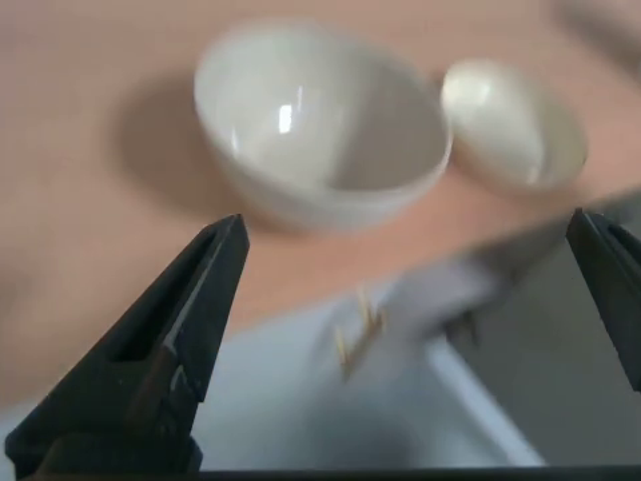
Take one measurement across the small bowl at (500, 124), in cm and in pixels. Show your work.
Actual size ≈ 13.1 cm
Edges: (442, 86), (576, 175)
Size in the image = sqrt((576 - 442)^2 + (175 - 86)^2) = 161 px
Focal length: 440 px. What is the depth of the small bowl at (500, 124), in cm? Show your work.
Distance from the camera = focal length * actual size / size in the image = 440 * 13.1 / 161 = 35.8 cm
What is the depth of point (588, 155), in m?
0.393
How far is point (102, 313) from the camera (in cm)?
17.5
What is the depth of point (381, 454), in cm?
92.0
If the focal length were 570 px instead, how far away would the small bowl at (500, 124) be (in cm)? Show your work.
Distance from the camera = focal length * actual size / size in the image = 570 * 13.1 / 161 = 46.4 cm
